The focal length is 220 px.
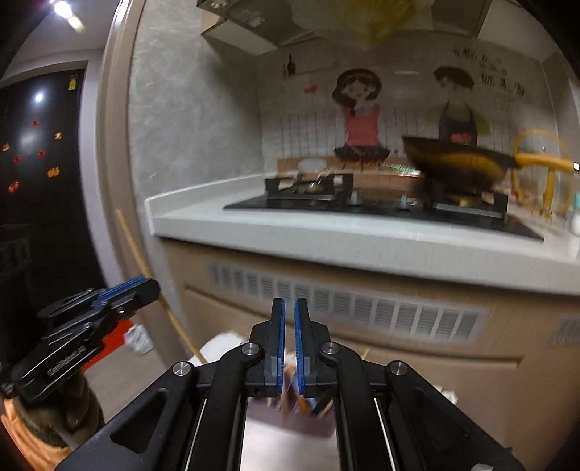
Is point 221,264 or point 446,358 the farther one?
point 221,264

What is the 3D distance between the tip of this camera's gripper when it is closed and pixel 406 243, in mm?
197

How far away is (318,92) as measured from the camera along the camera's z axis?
74.1 centimetres

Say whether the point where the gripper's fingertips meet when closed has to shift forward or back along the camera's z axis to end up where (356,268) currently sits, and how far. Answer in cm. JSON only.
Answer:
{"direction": "forward", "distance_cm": 19.8}

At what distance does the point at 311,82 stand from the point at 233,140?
1.336 ft

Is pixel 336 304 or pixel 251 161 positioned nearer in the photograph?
pixel 336 304

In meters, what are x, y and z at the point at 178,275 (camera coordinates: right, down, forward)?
(-0.331, 0.088, 0.606)

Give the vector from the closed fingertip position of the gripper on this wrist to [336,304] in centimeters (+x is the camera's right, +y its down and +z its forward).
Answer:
(7.9, 6.2, 23.6)

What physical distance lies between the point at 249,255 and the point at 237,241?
0.045 m

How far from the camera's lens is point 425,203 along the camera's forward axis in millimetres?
401

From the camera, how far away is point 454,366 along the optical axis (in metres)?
0.284

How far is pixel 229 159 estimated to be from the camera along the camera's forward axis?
78.7 centimetres

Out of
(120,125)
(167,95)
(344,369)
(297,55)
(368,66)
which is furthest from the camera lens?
(297,55)

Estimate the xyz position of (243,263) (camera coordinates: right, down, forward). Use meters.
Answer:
(-0.091, 0.034, 0.440)

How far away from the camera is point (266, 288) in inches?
16.95

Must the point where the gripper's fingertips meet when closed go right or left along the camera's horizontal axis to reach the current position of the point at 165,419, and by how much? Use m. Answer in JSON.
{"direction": "left", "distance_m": 0.036}

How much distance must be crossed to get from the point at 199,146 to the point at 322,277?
60.0 cm

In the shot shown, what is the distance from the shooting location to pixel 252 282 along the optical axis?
44.6 cm

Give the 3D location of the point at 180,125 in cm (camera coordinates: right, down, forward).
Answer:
(-34.0, -38.1, 56.5)

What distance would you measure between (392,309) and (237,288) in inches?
12.71

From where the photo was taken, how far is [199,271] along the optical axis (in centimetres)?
53.2

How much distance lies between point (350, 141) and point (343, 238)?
0.629m

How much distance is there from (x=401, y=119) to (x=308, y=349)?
847 mm

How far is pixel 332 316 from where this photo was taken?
37.7 centimetres

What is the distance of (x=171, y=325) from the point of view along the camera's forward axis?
629mm

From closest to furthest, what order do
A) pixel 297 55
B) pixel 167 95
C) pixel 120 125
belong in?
pixel 120 125, pixel 167 95, pixel 297 55

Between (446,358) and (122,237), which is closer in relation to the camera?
(446,358)
